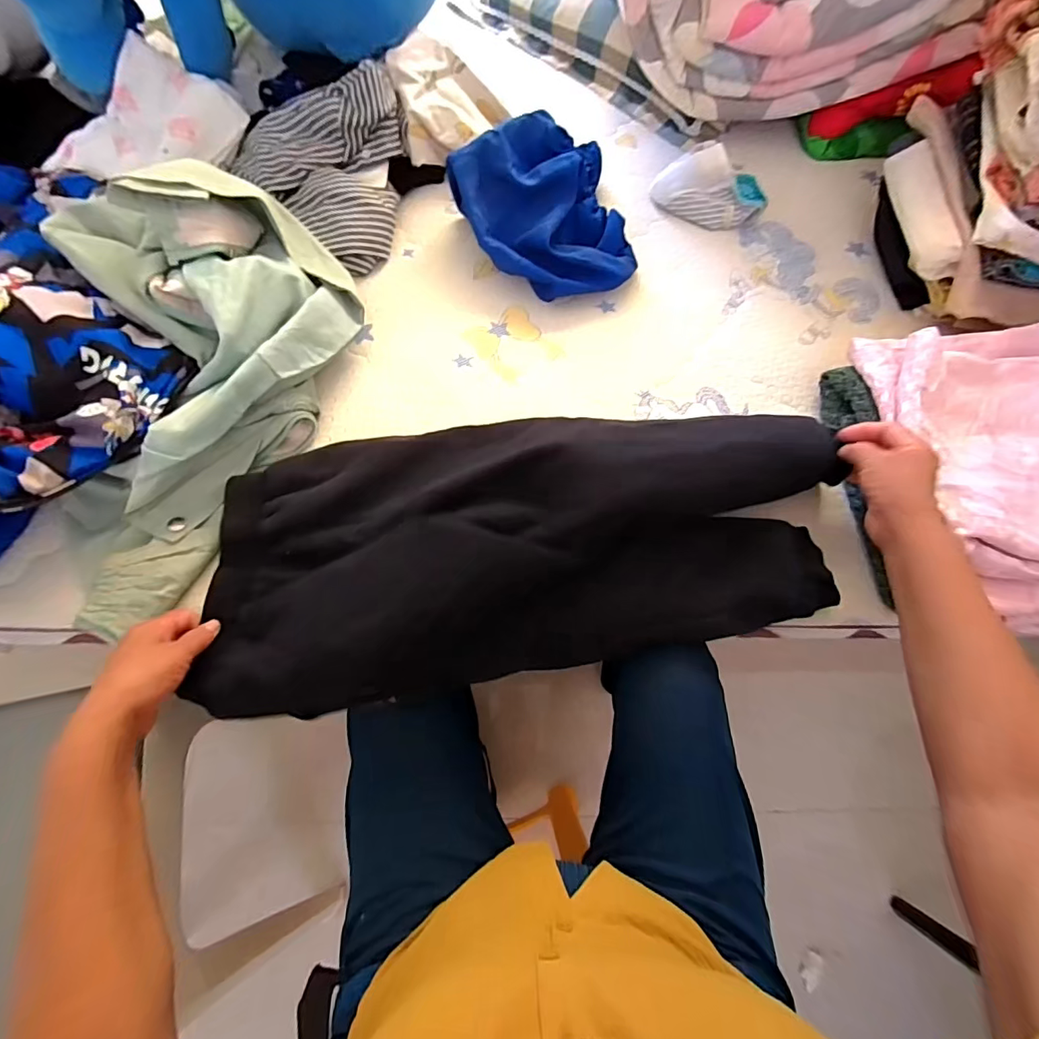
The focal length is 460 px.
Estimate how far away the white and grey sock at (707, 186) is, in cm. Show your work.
Edge pixels: (676, 159), (741, 226)
True span ≈ 13.4 cm
Apparent span = √((741 - 676)² + (226 - 159)²) = 93 px
Distance from the camera = focal length × true span / apparent span = 460 × 13.4 / 93 = 66.3 cm
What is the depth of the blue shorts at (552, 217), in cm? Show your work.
Edge pixels: (511, 118), (572, 297)
True span ≈ 24.9 cm
Apparent span = √((572 - 511)² + (297 - 118)²) = 189 px
Distance from the camera = focal length × true span / apparent span = 460 × 24.9 / 189 = 60.6 cm
